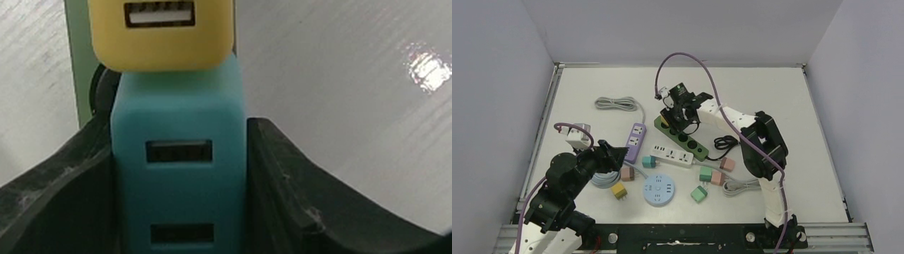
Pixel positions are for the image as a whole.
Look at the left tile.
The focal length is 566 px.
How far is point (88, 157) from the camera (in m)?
0.104
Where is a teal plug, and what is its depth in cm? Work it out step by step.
Location: (178, 191)
Edges: (118, 177), (246, 164)
Span in the image = sqrt((246 - 118)**2 + (177 - 164)**2) = 129 px
Physical span ~ 2.5 cm
Depth = focal length * physical span / span in the image = 566 * 2.5 / 129 = 11.0 cm
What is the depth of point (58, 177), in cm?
9.3
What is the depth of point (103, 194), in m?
0.104
